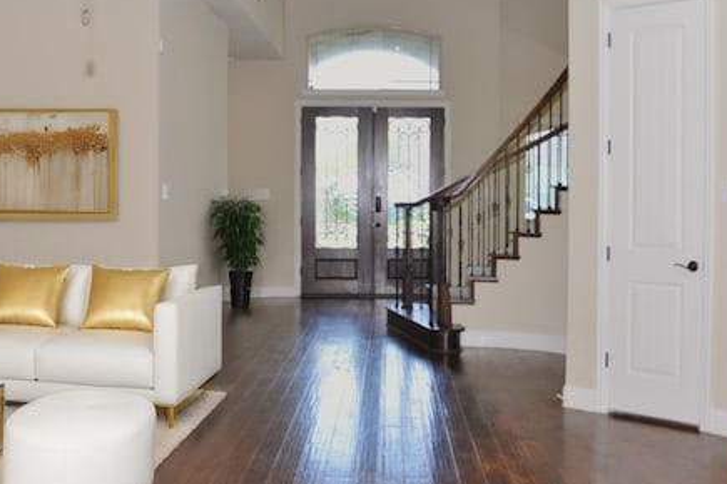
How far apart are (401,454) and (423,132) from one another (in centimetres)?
640

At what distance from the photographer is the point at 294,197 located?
992cm

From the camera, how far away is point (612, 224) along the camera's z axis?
466cm

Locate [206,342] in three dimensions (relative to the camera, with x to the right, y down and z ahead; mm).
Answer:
(-957, 616, 4793)

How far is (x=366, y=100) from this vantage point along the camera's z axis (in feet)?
32.0

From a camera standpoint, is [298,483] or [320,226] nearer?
[298,483]

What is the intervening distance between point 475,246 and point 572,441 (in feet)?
17.0

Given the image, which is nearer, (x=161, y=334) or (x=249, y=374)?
(x=161, y=334)

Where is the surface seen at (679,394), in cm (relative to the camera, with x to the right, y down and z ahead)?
(184, 89, 444)

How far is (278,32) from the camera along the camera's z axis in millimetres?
9482

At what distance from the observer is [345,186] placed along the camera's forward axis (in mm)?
9862

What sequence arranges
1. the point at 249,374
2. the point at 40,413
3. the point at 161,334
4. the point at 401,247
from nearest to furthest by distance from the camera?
the point at 40,413, the point at 161,334, the point at 249,374, the point at 401,247

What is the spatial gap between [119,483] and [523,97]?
308 inches

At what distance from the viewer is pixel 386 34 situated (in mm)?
9857

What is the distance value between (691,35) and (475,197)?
4.37 metres

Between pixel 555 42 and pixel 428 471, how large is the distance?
291 inches

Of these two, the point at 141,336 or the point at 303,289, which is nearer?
the point at 141,336

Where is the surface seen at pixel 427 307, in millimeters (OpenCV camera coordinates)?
(636, 655, 7679)

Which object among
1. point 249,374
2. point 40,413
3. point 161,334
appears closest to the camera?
point 40,413

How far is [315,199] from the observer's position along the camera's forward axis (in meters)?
9.92

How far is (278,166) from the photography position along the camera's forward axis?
9.91m

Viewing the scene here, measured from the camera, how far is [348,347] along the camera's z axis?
263 inches

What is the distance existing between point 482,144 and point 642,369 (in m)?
5.52
